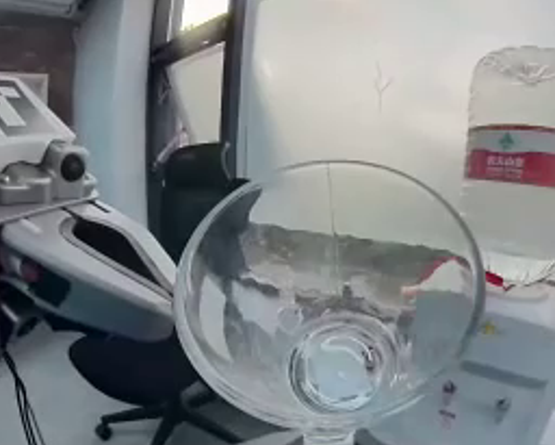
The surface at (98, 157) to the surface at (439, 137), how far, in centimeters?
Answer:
246.5 cm
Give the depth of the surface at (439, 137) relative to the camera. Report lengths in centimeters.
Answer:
113.7 cm
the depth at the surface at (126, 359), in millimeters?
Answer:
1042 mm
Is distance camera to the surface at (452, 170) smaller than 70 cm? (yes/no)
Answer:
no
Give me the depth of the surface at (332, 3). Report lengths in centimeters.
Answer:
142.0 cm
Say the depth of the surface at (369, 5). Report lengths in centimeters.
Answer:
129.2 cm
